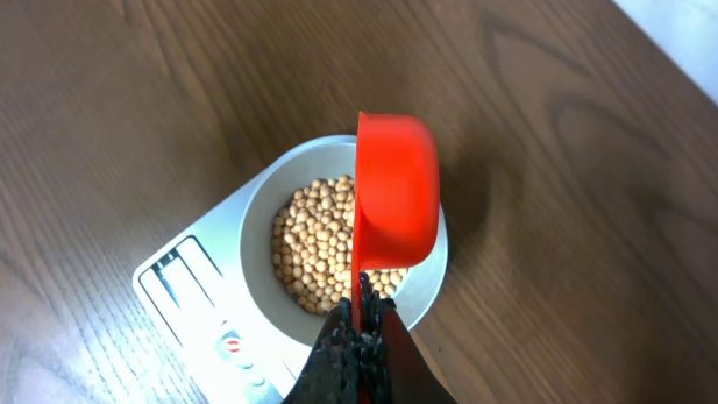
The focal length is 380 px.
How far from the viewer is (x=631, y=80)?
325 mm

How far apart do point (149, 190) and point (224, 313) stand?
0.120 meters

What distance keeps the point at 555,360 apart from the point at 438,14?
0.983 feet

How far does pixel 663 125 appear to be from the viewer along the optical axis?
320mm

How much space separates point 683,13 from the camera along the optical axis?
301 millimetres

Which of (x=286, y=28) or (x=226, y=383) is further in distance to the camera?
(x=286, y=28)

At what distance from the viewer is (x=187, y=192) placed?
30.3cm

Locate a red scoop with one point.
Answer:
[397,183]

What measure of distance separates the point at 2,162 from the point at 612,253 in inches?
19.77

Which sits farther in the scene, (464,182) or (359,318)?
(464,182)

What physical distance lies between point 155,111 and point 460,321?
30.2 centimetres

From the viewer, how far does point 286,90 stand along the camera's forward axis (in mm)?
316

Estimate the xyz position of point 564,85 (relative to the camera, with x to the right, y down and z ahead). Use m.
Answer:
(0.175, -0.099, 0.323)

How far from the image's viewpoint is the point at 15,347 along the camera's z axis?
0.928 ft

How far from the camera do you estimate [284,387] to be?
26.4 centimetres

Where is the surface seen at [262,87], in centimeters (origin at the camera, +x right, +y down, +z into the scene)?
(-8.2, -9.6, 31.6)

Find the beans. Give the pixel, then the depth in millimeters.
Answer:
[314, 254], 244 millimeters

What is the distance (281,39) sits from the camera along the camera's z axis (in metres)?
0.323

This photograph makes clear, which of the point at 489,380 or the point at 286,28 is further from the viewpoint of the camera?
the point at 286,28
